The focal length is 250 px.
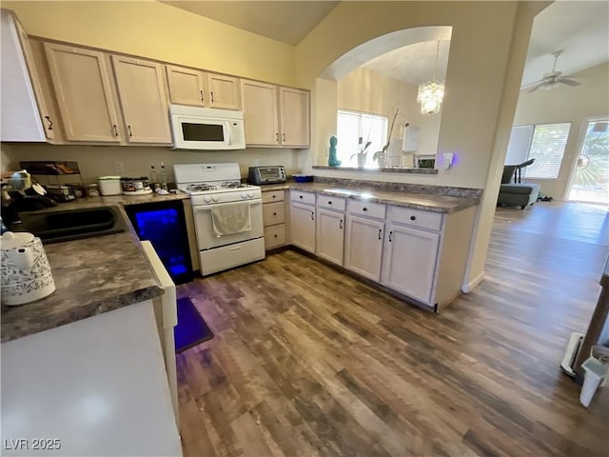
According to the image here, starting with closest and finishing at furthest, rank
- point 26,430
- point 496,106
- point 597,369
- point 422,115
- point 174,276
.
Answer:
point 26,430
point 597,369
point 496,106
point 174,276
point 422,115

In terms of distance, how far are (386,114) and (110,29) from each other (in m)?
4.69

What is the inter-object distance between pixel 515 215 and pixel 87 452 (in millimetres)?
7025

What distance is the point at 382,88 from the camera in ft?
16.8

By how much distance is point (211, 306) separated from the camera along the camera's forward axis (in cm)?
224

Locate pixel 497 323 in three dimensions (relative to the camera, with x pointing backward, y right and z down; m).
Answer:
(-1.98, 1.50, 0.74)

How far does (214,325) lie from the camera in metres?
1.99

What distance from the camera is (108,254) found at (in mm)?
963

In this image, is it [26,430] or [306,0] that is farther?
[306,0]

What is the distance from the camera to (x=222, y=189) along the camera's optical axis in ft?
9.02

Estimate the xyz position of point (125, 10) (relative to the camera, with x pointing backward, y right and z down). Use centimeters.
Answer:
(-244, -172, -208)

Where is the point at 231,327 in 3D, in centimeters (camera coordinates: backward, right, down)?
(-197, -57, 76)

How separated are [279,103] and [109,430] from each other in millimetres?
3420

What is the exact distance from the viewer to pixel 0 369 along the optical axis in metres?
0.57

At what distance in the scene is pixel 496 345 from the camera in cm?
176

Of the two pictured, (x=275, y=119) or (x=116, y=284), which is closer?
(x=116, y=284)

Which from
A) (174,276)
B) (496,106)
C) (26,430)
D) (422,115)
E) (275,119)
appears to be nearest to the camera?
(26,430)

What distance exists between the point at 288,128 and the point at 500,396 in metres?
3.36

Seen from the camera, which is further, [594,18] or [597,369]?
[594,18]

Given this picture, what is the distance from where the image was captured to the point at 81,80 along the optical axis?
85.1 inches

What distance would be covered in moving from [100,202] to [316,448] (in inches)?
95.9

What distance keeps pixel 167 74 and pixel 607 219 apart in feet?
25.7

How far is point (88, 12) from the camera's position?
229 cm
